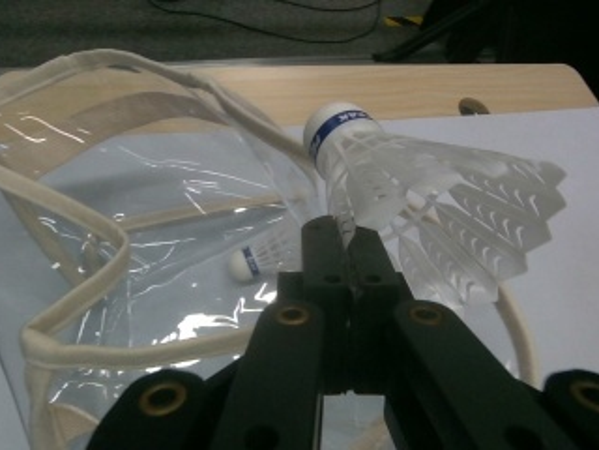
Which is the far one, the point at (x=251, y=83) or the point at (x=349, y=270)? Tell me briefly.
That would be the point at (x=251, y=83).
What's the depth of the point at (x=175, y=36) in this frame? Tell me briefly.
Somewhere near 128.6 cm.
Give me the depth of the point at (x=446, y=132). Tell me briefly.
About 48.1 cm from the camera.
